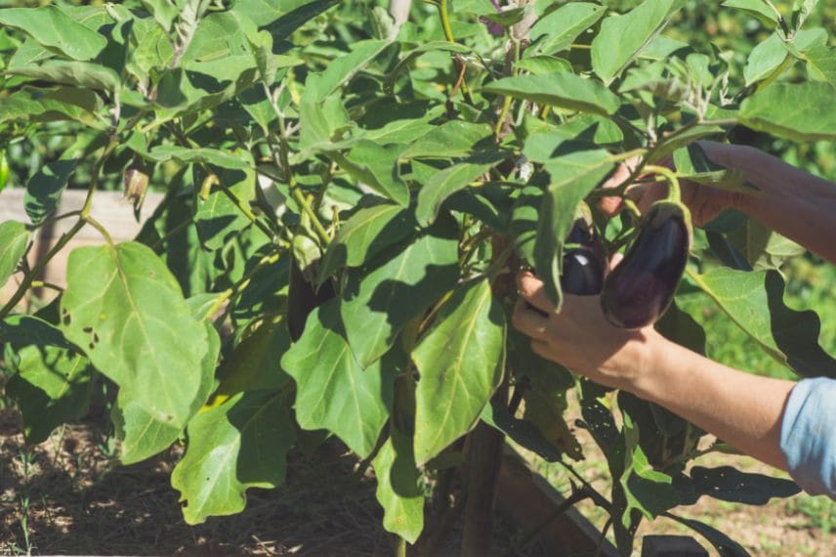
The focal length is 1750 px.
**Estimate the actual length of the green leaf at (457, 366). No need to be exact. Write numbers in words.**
Nineteen centimetres

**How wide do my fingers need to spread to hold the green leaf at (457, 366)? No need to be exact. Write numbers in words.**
Nine centimetres

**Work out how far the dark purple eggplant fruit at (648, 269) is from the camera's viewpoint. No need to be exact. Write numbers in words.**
One hundred sixty-three centimetres

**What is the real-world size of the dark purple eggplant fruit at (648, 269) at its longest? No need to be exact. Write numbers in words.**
Thirteen centimetres

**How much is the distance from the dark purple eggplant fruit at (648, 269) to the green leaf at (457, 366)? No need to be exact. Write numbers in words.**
Twenty-two centimetres

